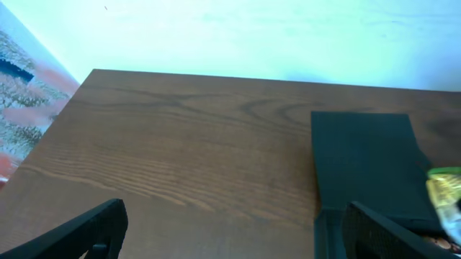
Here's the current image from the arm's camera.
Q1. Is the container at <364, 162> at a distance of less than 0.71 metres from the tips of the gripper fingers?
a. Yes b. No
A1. a.

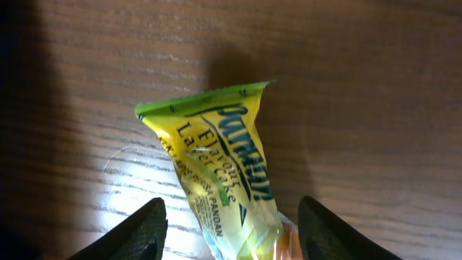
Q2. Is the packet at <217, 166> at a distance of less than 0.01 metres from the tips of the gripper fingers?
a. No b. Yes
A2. a.

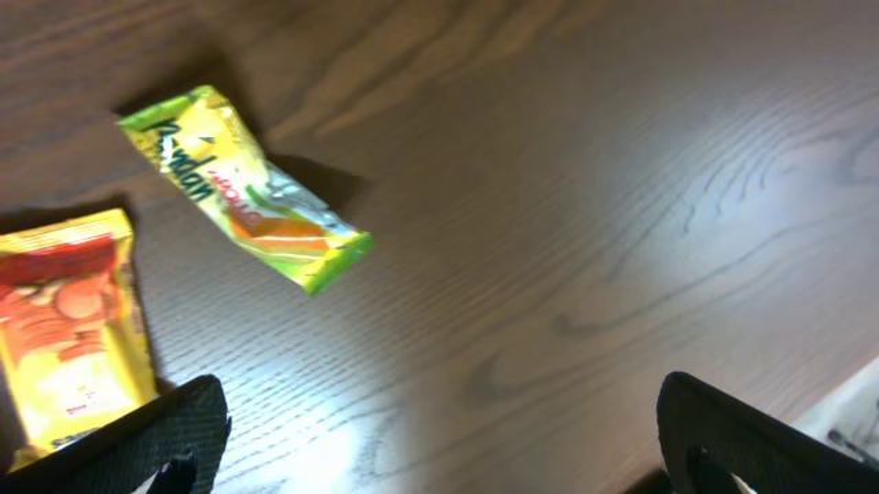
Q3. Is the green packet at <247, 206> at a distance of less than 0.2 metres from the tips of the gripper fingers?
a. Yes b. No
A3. a.

